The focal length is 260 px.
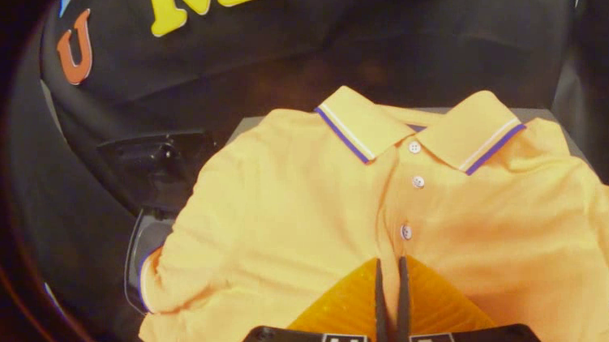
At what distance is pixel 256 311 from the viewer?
13.5 centimetres

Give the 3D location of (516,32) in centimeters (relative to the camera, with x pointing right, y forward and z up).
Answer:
(40.7, 32.9, 34.3)

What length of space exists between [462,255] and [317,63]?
544 millimetres

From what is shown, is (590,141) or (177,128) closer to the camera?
(590,141)

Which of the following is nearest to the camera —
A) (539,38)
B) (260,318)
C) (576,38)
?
(260,318)

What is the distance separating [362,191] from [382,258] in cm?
5.7

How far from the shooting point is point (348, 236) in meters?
0.16

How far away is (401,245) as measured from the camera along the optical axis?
0.14m

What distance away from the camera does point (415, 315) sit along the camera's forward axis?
81 millimetres

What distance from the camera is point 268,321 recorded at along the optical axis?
12.8 centimetres

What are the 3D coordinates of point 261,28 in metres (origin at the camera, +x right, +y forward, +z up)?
(-0.124, 0.489, 0.344)

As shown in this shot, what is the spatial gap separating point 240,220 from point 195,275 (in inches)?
2.37

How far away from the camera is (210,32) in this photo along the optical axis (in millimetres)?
502

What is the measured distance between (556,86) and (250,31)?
0.74m

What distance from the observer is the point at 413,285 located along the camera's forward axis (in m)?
0.10

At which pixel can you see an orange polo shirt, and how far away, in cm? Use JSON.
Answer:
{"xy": [306, 222], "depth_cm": 17.0}

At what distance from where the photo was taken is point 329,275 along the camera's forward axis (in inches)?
5.55

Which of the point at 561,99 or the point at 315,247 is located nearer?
the point at 315,247
